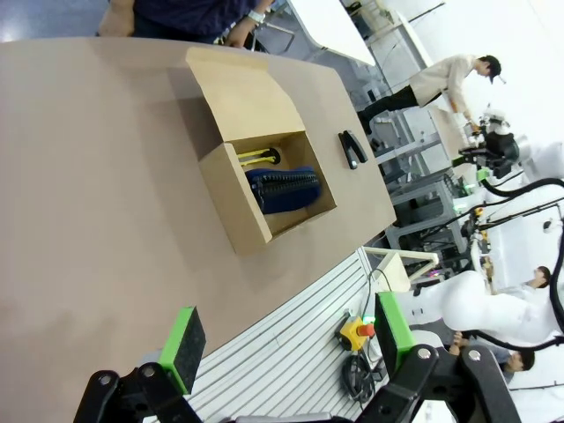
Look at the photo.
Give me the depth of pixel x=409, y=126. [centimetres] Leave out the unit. 393.6
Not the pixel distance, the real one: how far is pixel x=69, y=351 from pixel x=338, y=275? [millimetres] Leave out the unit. 804
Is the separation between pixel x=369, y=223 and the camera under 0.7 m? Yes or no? no
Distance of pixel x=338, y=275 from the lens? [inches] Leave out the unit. 38.9
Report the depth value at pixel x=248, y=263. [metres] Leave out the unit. 0.585
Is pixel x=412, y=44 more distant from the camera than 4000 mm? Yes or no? no
